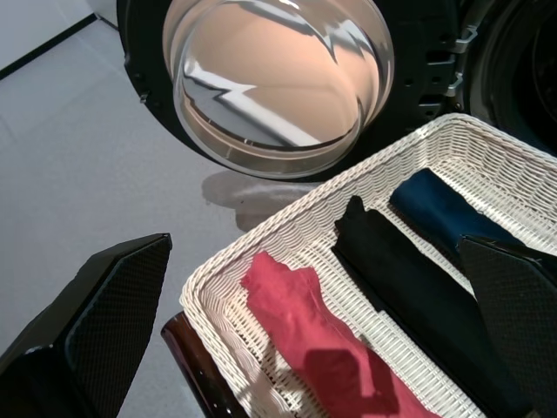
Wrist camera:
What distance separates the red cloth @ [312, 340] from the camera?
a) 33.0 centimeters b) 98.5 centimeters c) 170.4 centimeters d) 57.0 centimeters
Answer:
a) 33.0 centimeters
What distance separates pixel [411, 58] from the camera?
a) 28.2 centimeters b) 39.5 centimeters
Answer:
b) 39.5 centimeters
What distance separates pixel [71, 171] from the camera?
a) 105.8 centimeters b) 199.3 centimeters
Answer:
a) 105.8 centimeters
